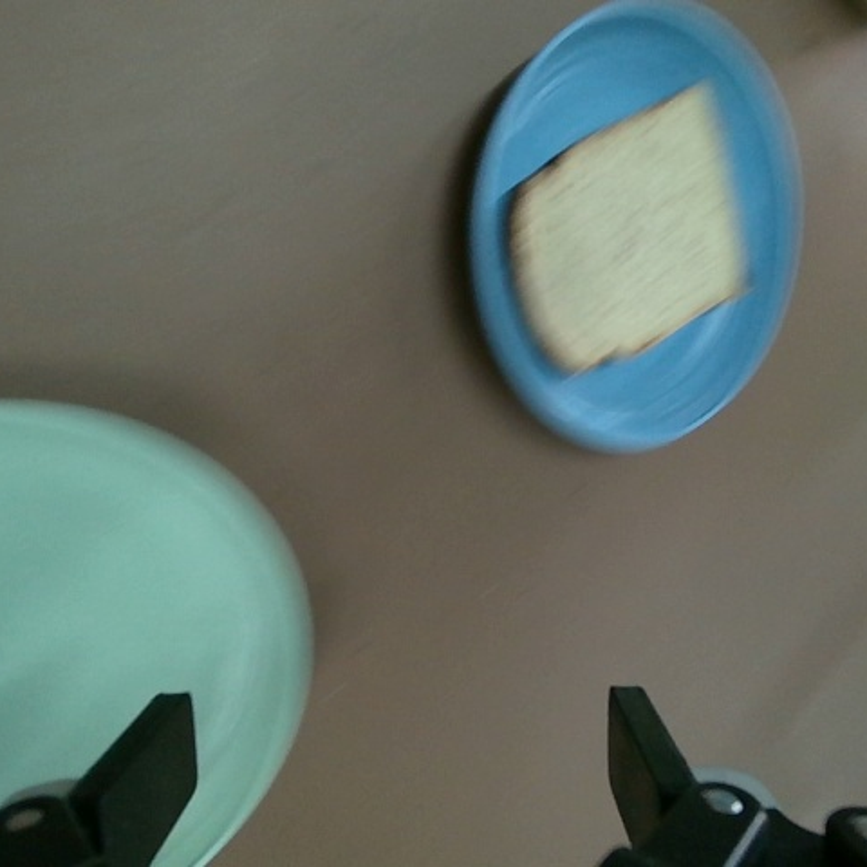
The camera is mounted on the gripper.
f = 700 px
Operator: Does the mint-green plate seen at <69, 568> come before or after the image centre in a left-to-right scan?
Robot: before
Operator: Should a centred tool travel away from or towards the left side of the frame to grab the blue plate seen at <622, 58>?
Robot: away from
